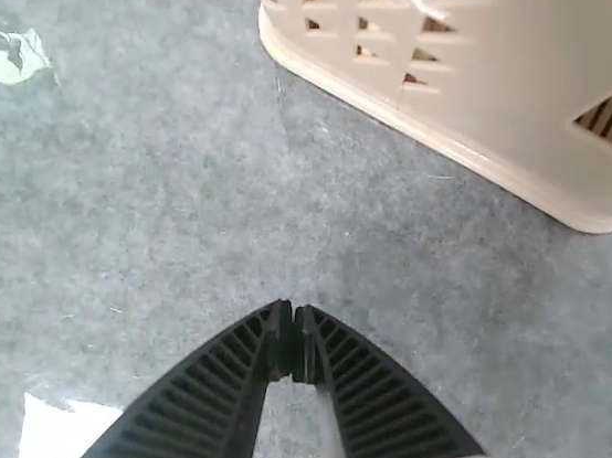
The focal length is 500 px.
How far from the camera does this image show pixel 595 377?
15.8 cm

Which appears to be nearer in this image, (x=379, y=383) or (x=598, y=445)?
(x=379, y=383)

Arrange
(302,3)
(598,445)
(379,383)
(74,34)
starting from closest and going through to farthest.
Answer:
(379,383)
(302,3)
(598,445)
(74,34)

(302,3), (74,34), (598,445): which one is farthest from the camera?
(74,34)

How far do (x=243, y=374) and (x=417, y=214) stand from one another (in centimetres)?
8.8

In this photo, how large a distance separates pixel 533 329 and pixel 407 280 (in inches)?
1.75

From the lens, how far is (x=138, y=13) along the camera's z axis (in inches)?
7.00

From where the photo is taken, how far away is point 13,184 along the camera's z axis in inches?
6.92

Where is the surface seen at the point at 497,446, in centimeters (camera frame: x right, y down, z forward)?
(6.2, 7.1, 15.9)

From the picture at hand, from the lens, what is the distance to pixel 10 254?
17.4cm

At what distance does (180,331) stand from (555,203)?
0.13m

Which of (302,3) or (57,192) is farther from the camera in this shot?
(57,192)

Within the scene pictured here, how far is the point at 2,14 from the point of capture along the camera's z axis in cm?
18.1

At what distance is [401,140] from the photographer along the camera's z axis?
0.17 m

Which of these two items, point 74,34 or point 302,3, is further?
point 74,34

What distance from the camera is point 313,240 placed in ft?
0.55

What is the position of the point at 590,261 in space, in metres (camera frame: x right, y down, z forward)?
(0.095, 0.011, 0.162)

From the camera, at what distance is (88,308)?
171 mm

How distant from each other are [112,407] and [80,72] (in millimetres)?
114

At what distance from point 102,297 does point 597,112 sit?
6.06 inches

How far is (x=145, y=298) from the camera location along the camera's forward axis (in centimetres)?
17.0

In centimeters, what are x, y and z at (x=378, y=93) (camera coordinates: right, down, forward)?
(2.3, -4.3, 15.6)

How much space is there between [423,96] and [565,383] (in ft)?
0.34
